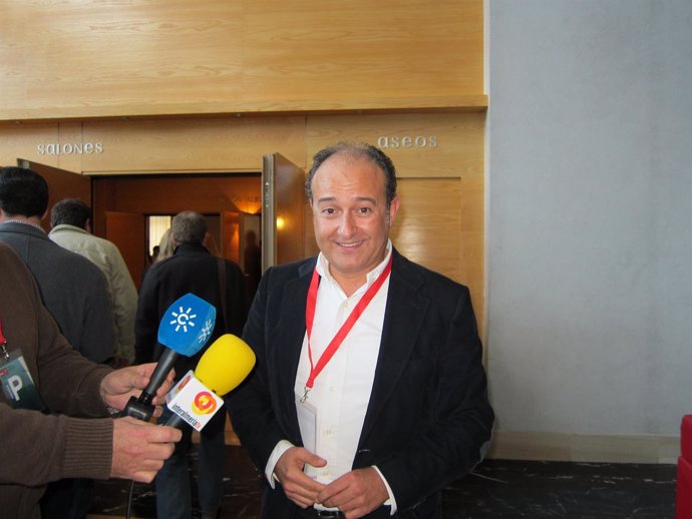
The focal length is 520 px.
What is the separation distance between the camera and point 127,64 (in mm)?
4633

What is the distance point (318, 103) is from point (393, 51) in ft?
2.62

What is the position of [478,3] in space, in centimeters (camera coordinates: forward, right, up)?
(434, 112, 216)

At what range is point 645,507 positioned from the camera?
3.24 metres

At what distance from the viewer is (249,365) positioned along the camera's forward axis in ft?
3.88

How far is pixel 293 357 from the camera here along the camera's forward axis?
1450 millimetres

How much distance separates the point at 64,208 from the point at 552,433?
12.7ft

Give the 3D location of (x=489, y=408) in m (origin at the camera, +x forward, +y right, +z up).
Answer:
(1.42, 0.40, -0.41)

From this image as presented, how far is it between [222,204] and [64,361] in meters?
6.63

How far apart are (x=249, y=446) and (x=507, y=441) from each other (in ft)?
10.5

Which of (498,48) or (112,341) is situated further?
(498,48)

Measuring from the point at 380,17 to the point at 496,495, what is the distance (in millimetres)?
3821

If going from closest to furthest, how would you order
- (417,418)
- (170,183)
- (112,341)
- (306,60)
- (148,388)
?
(148,388), (417,418), (112,341), (306,60), (170,183)

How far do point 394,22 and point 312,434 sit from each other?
3.92 meters

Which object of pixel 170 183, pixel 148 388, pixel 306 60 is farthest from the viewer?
pixel 170 183

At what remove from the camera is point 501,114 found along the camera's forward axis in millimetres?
4090

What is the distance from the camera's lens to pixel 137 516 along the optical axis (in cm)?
305

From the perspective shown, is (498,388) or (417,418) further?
(498,388)

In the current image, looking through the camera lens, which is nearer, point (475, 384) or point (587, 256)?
point (475, 384)

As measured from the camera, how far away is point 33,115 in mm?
4523

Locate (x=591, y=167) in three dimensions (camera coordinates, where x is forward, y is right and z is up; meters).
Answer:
(4.01, 1.91, 0.71)

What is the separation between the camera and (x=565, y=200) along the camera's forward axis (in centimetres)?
404

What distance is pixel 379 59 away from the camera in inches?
173
